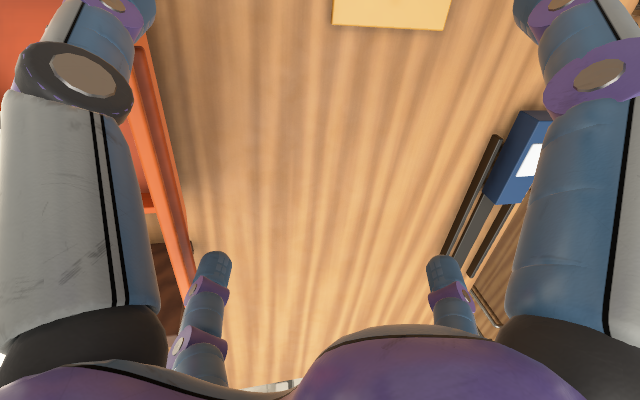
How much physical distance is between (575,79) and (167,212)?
19.7 cm

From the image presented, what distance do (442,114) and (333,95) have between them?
0.145m

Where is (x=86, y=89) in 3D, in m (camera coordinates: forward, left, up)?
(0.071, 0.052, 0.025)

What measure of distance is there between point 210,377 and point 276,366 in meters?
0.642

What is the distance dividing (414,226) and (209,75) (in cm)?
36.8

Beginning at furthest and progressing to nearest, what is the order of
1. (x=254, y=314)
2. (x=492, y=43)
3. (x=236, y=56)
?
(x=254, y=314)
(x=492, y=43)
(x=236, y=56)

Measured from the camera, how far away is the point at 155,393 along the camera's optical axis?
4.5 centimetres

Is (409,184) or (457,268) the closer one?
(457,268)

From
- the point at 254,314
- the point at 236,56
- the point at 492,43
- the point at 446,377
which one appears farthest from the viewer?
the point at 254,314

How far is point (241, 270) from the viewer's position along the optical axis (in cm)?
49.1

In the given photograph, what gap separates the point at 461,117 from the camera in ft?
1.324

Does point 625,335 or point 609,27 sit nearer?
point 625,335

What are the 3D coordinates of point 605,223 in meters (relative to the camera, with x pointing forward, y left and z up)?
(0.052, -0.047, -0.004)

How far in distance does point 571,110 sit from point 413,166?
376 millimetres

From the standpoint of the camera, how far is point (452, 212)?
0.510 meters

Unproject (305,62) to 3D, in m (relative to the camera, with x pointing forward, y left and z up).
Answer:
(0.324, 0.015, 0.140)

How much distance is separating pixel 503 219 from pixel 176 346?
20.66 inches

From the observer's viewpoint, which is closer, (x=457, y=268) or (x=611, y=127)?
(x=611, y=127)

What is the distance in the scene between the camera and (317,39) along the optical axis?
0.313 m

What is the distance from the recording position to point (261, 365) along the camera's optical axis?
68.5cm

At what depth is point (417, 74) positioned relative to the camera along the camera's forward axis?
35.6cm

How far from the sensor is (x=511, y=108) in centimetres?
41.1

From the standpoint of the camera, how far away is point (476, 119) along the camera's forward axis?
16.14 inches
